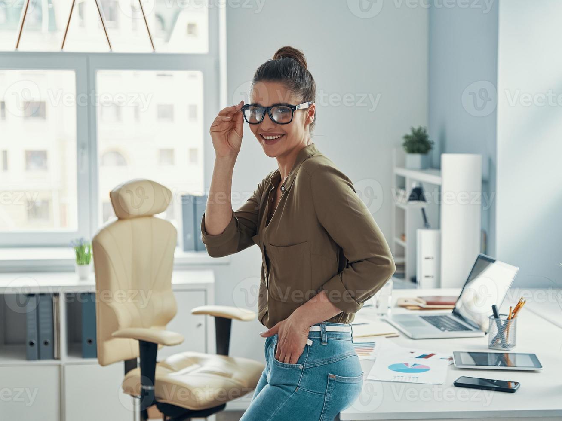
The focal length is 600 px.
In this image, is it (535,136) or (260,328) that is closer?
(535,136)

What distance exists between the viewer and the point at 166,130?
3478 mm

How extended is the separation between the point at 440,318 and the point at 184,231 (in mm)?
1622

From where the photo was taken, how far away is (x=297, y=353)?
47.5 inches

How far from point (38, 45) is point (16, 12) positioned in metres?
0.21

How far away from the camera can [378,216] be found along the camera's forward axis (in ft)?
11.0

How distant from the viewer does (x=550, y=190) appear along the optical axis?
2.48 m

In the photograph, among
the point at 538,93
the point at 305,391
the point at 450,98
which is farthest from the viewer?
the point at 450,98

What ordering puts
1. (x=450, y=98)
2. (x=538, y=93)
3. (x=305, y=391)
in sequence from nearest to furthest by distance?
(x=305, y=391), (x=538, y=93), (x=450, y=98)

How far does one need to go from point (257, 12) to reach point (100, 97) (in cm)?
101

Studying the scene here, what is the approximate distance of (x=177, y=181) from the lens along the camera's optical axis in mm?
3505

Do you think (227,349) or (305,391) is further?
(227,349)

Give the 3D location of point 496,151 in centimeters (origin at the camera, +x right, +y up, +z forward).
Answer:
(88, 24, 247)

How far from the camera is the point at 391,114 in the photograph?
10.8ft

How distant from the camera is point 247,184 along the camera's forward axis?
10.3 ft

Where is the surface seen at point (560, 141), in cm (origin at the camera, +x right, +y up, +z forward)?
(114, 28, 246)

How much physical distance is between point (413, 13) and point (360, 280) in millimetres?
2491

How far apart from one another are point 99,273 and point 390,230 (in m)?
1.69

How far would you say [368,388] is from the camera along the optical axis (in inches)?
59.0

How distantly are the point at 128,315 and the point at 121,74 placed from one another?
1610 mm

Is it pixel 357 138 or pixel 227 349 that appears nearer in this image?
pixel 227 349

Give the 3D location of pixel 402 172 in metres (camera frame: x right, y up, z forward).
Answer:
(0.63, 0.19, 3.12)

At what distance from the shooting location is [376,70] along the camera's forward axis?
3.25 meters
